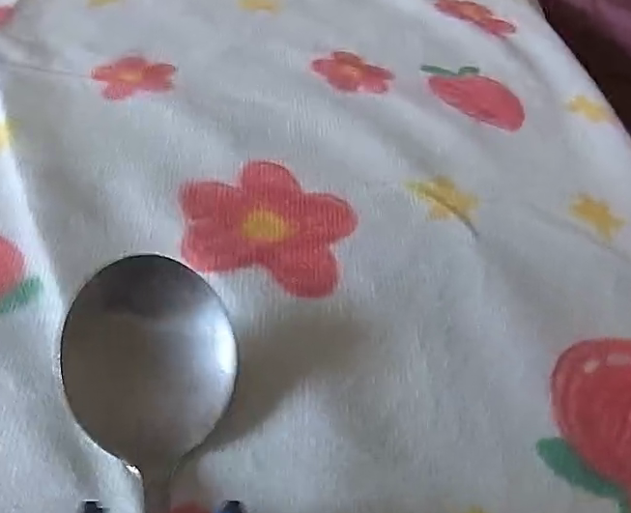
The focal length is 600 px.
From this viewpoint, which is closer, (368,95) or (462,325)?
(462,325)

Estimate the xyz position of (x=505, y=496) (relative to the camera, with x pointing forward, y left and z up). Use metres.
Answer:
(0.140, -0.052, -0.058)

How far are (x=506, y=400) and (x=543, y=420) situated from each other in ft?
0.043

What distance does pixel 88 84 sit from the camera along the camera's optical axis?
8.92 inches

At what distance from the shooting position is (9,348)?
0.458ft

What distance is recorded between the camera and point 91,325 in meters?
0.130

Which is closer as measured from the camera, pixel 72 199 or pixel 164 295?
pixel 164 295

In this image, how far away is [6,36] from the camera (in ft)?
0.828

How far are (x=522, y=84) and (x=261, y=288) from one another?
20.4 centimetres

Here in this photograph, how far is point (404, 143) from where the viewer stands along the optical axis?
9.08 inches

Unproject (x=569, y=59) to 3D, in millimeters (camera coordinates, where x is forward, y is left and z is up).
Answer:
(337, -164, 127)

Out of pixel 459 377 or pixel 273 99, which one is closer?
pixel 459 377

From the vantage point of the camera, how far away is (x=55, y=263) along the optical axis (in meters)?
0.162

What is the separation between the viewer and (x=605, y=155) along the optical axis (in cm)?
26.6

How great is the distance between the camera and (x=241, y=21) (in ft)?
0.924

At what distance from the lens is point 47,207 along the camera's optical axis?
17.6 centimetres

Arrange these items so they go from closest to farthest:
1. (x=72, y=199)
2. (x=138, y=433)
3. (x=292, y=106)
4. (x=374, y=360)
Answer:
(x=138, y=433), (x=374, y=360), (x=72, y=199), (x=292, y=106)

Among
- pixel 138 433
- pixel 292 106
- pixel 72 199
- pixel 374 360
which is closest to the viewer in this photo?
pixel 138 433

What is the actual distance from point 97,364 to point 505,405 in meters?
0.110

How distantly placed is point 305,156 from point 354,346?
80 millimetres

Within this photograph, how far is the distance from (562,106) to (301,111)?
0.149 m

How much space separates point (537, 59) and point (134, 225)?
0.263 metres

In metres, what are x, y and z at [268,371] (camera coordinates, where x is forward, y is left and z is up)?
(0.150, 0.012, -0.029)
